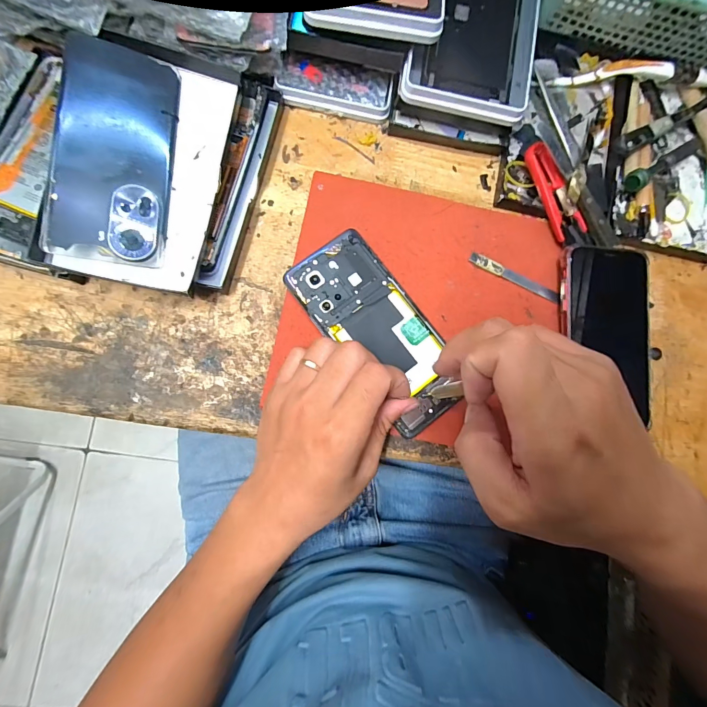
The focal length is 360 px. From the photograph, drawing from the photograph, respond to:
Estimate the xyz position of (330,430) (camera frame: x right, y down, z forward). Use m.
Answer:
(-0.013, 0.045, 0.211)

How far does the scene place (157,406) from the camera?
0.27m

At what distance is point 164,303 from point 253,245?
8.3 centimetres

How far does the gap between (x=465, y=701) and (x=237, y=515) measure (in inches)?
7.51

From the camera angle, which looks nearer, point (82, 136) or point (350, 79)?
point (82, 136)

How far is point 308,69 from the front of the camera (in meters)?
0.29

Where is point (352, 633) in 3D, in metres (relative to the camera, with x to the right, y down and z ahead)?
(-0.001, 0.222, 0.283)

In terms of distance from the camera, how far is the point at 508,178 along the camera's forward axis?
310 mm

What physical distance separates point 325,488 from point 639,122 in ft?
1.33

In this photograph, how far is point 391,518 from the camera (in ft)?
1.35

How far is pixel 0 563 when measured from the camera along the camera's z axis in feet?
2.75

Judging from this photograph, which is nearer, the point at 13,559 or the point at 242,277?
the point at 242,277

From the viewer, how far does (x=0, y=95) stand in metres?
0.26

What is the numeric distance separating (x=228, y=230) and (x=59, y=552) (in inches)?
39.64

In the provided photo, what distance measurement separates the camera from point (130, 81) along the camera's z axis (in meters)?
0.26

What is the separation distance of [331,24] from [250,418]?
0.968 feet

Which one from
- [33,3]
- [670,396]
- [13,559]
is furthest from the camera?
[13,559]

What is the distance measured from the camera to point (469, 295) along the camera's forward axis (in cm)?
29.8

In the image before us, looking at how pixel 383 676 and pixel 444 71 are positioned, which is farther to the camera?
pixel 444 71

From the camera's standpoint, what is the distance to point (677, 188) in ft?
1.06

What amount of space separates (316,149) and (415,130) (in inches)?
3.43

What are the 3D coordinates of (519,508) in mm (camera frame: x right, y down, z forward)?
(80, 74, 172)

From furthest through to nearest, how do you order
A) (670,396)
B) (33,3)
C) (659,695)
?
(659,695)
(670,396)
(33,3)
